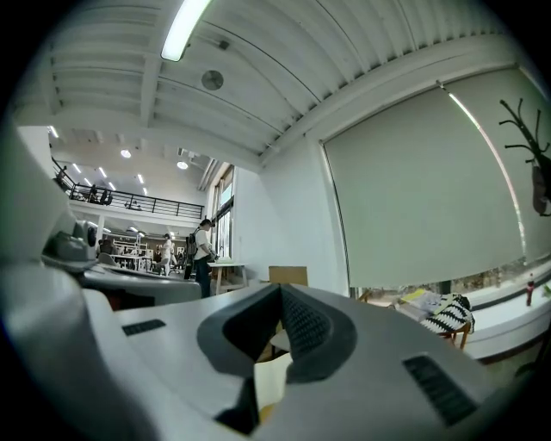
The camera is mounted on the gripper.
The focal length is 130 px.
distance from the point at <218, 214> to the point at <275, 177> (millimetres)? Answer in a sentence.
The direct distance between the point at <218, 214> and the point at <275, 177> works out to 4256 millimetres.

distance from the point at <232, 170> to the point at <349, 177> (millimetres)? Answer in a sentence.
The direct distance between the point at <232, 170> and the point at <349, 177> works out to 5073 millimetres.

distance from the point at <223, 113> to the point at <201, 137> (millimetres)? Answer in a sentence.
The direct distance between the point at <223, 113> and the point at <201, 137> works out to 507 millimetres.

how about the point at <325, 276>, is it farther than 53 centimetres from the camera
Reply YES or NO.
YES

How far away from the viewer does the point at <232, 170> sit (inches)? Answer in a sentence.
In this image, the depth of the point at <232, 170> is roughly 206.0 inches.

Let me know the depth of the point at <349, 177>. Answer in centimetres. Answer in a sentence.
The range from the camera to the point at <349, 177> is 128.7 centimetres.

